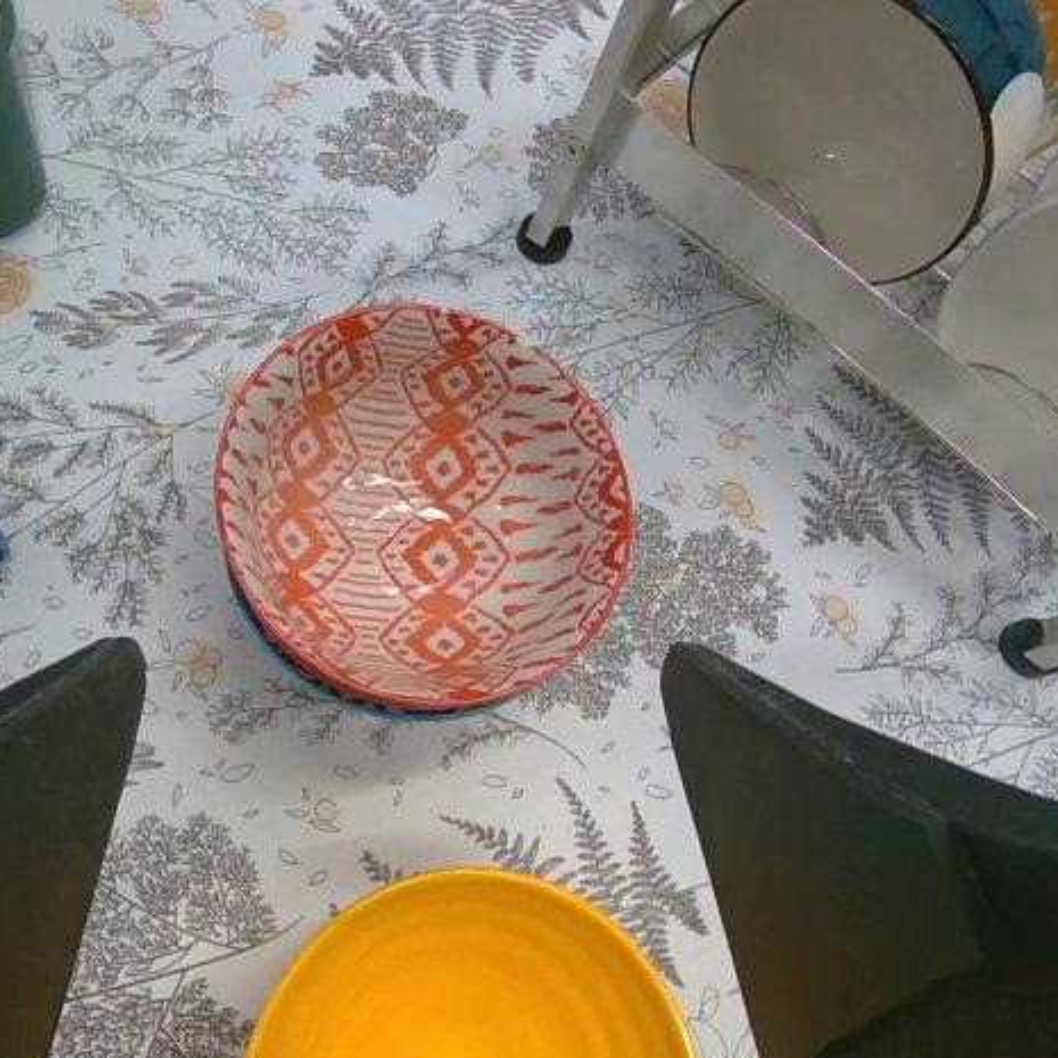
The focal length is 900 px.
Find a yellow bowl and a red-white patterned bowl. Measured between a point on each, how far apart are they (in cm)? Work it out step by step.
Yellow bowl: at (465, 979), depth ≈ 27.1 cm
Red-white patterned bowl: at (424, 490), depth ≈ 29.4 cm
Offset in the image plane ≈ 15.1 cm
Depth offset = 29.4 − 27.1 = 2.3 cm
Straight-line distance = √(offset in the image plane² + depth offset²) = √(15.1² + 2.3²) = 15.3 cm
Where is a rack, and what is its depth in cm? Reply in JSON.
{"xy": [717, 215], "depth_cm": 33.0}
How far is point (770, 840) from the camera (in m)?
0.11
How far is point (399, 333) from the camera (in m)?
0.27
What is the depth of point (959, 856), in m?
0.07
